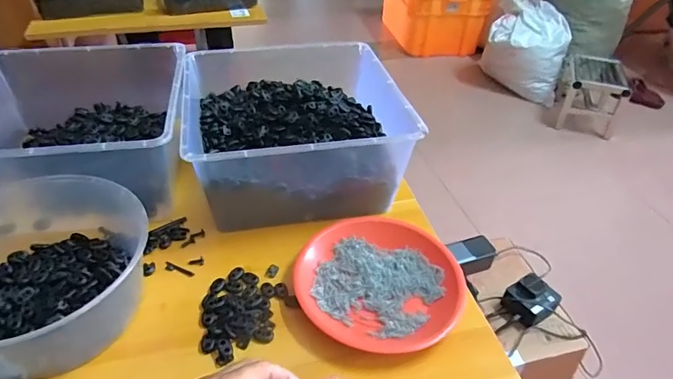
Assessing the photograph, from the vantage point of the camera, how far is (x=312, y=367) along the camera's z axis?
19.06 inches

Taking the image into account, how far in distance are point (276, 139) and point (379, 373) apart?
37.6 centimetres

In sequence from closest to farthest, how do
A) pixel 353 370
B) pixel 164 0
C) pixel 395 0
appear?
pixel 353 370 < pixel 164 0 < pixel 395 0

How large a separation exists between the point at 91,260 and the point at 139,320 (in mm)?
103

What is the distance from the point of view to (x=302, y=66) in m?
0.801

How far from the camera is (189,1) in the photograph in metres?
1.286

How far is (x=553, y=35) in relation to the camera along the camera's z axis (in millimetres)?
1939

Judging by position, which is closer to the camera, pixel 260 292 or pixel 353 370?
pixel 353 370

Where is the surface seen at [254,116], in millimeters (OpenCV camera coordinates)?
(-129, -114, 720)

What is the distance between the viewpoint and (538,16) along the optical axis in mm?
2051

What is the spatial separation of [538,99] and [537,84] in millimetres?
76

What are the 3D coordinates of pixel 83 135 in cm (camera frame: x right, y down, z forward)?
(-40.5, -8.5, 72.7)

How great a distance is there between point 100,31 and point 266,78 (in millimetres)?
760

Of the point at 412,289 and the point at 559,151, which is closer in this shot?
the point at 412,289

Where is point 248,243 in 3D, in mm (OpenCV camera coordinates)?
(-118, 72, 608)

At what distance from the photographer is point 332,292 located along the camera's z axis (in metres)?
0.538

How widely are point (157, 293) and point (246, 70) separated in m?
0.398

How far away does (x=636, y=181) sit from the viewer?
158.3 cm

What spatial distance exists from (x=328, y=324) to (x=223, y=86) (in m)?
0.449

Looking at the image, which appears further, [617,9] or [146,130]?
[617,9]

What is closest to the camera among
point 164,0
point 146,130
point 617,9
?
point 146,130

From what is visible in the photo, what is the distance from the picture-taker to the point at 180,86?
641 millimetres

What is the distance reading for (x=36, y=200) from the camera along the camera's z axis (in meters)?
0.634
